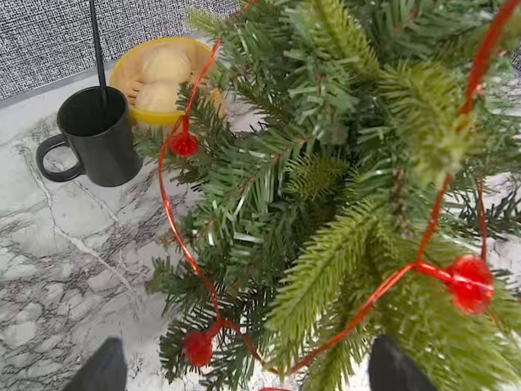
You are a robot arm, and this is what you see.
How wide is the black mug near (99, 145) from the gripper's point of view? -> about 0.109 m
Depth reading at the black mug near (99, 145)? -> about 0.402 m
